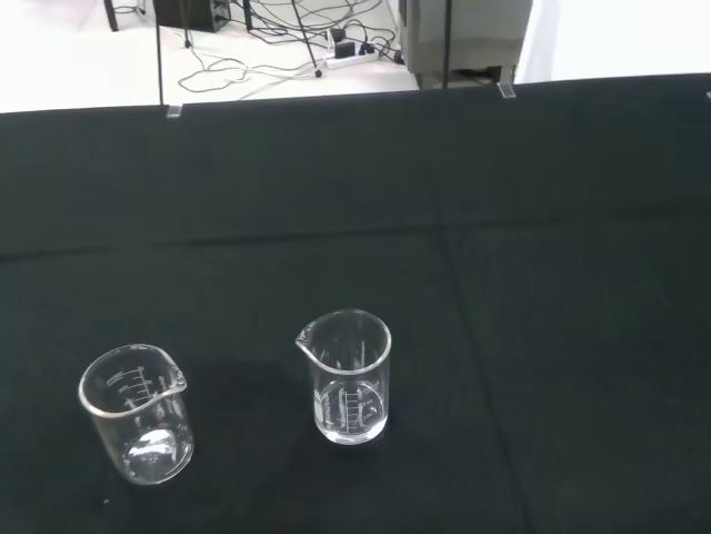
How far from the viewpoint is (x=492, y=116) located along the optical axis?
3.222ft

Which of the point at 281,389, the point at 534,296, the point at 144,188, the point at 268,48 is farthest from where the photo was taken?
the point at 268,48

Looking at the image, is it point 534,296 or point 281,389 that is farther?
point 534,296

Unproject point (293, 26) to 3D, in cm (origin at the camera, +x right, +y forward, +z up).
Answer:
(-27.4, 288.6, 102.4)

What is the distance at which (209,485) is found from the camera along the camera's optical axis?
1.788 feet

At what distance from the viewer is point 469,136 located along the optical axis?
94.3 cm

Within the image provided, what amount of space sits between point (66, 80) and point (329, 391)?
239.4 centimetres

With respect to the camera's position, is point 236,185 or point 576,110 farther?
point 576,110

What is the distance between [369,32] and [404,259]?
2.29 meters

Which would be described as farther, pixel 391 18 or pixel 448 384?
pixel 391 18

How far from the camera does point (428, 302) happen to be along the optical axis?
697 mm

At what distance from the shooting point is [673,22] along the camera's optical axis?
144.8cm

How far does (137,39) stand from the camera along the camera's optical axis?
279.8 cm

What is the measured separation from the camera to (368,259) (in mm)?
748

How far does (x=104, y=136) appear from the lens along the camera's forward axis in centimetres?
96.0

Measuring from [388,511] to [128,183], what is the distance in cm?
55.4

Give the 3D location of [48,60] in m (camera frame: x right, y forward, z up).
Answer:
(-1.203, 2.657, 0.805)

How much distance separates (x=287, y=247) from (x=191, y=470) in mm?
288

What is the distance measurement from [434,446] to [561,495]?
0.342 feet

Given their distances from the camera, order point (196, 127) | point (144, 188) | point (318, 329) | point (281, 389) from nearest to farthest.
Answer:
point (318, 329), point (281, 389), point (144, 188), point (196, 127)

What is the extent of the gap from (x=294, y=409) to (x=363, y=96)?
58.8cm

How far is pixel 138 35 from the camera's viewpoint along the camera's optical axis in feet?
9.27

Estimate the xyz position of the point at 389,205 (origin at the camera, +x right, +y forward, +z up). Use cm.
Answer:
(3.7, 82.4, 7.7)
